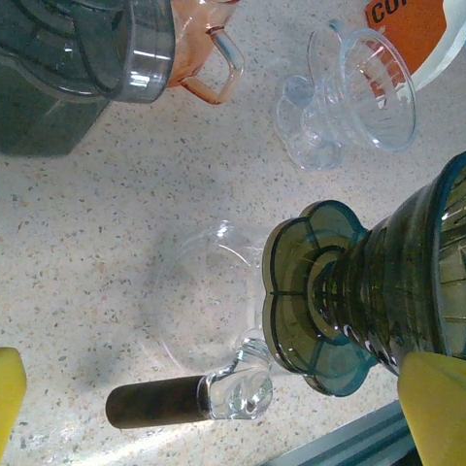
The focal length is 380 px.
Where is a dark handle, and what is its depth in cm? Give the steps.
Pixel: (173, 400)
Opposite edges: (154, 381), (159, 425)
Size in the image = sqrt((159 - 154)^2 + (425 - 381)^2) = 44 px
Real size: about 2.1 cm
Depth = focal length * real size / size in the image = 380 * 2.1 / 44 = 18.1 cm
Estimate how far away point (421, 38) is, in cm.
41.7
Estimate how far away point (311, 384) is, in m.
0.178
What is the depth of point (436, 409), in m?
0.078
